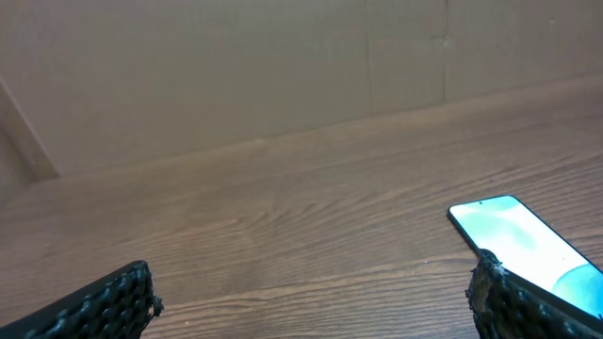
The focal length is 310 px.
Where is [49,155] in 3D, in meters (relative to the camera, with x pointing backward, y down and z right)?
(-0.600, -0.029, -0.502)

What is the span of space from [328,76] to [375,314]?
431 mm

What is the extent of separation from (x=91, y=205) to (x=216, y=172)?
0.215m

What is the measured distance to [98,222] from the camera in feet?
1.516

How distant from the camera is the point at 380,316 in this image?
0.828 feet

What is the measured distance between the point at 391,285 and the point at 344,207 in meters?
0.125

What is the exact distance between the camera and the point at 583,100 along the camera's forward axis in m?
0.506

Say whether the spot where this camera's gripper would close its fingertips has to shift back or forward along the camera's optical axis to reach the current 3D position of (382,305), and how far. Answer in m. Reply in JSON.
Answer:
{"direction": "forward", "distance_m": 0.165}

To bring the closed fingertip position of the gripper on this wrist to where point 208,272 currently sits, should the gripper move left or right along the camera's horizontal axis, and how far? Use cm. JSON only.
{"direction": "left", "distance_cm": 10.1}

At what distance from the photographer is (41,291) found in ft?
1.163

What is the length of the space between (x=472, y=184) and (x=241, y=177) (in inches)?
13.09

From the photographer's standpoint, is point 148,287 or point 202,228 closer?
point 148,287

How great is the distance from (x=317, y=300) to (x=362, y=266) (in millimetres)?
55

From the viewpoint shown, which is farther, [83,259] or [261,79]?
[261,79]

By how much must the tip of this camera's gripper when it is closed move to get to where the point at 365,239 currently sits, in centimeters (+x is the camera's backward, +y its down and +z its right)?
(-23.5, 4.1, 6.8)

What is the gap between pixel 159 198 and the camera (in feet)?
1.612

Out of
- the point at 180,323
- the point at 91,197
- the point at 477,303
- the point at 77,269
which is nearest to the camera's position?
the point at 477,303

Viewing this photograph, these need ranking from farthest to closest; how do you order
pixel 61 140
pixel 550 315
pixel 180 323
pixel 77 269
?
pixel 61 140, pixel 77 269, pixel 180 323, pixel 550 315

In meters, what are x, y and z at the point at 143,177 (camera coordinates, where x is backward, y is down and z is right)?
(-0.569, 0.013, -0.297)

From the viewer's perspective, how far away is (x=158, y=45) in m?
0.520

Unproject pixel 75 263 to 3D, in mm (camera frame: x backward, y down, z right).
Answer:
(-387, 119, -290)

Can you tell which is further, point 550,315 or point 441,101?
point 441,101

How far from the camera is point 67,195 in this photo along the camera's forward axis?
22.23 inches

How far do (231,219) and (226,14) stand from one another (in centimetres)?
34.3

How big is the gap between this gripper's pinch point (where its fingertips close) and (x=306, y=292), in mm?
208

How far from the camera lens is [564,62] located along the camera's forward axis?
23.20 inches

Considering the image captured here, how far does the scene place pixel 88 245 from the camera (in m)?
0.417
